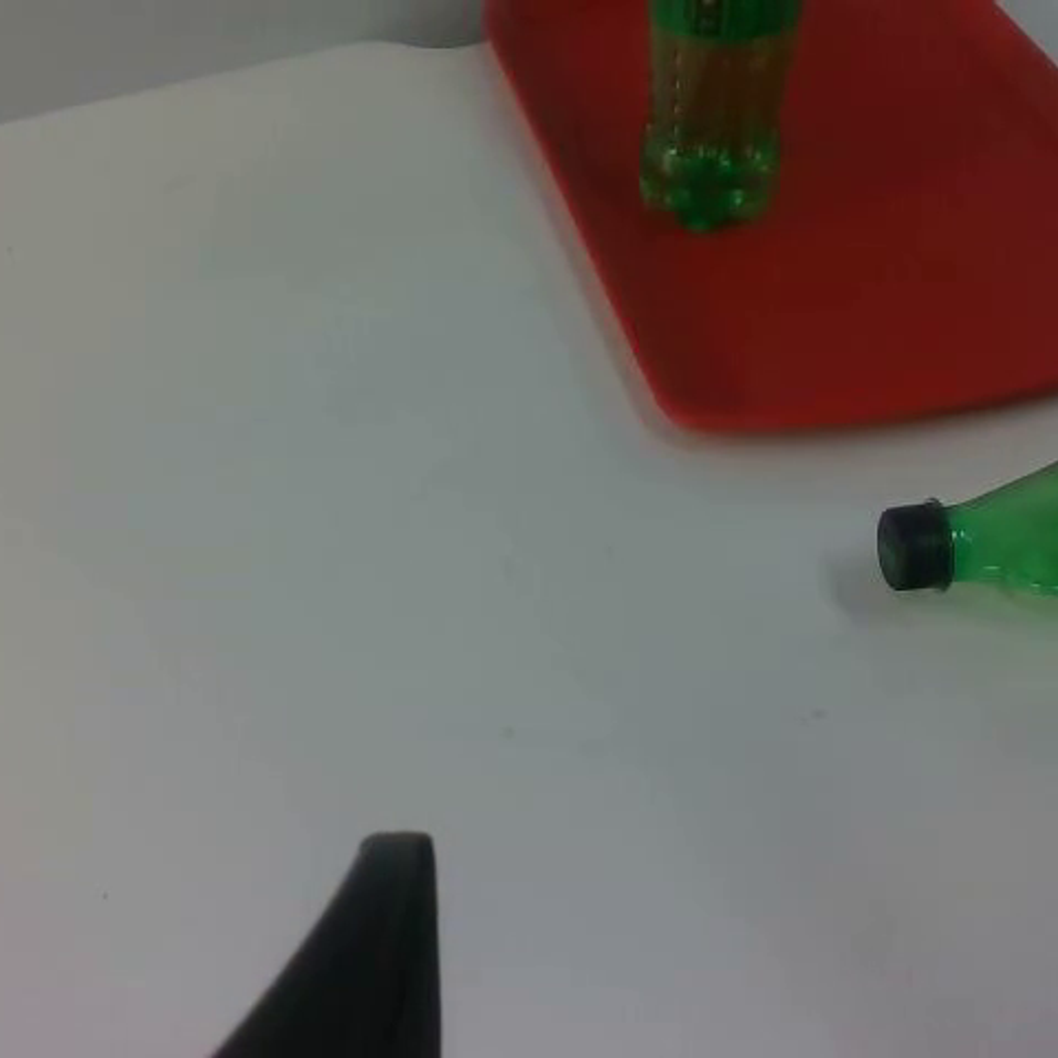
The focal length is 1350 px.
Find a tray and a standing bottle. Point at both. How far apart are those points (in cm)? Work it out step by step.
Tray: at (904, 331), depth ~ 57.0 cm
Standing bottle: at (713, 133), depth ~ 58.3 cm
Gap in the image plane ~ 11.7 cm
Depth gap = 58.3 - 57.0 = 1.3 cm
Total distance = sqrt(gap in the image plane**2 + depth gap**2) = sqrt(11.7**2 + 1.3**2) = 11.8 cm
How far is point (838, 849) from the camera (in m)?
0.426
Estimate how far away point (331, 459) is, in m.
0.547
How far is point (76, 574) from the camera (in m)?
0.516
